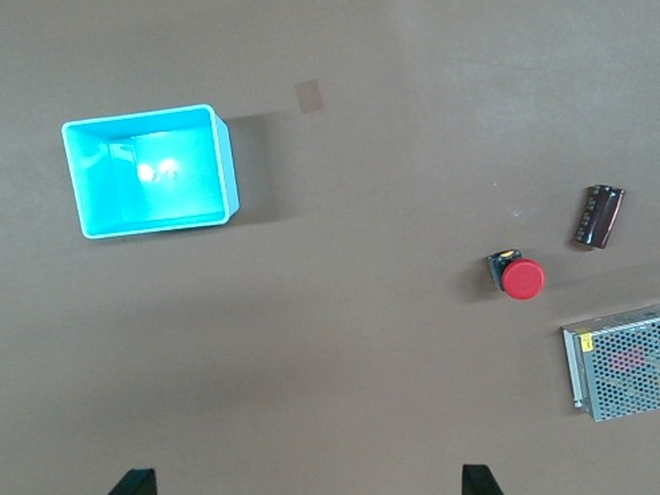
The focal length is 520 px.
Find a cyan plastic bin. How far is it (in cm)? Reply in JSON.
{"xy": [149, 170], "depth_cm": 54.3}
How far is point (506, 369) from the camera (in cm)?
57.0
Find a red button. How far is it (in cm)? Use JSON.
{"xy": [522, 278], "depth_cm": 47.6}
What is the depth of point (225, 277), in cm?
56.2
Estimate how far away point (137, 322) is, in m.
0.575
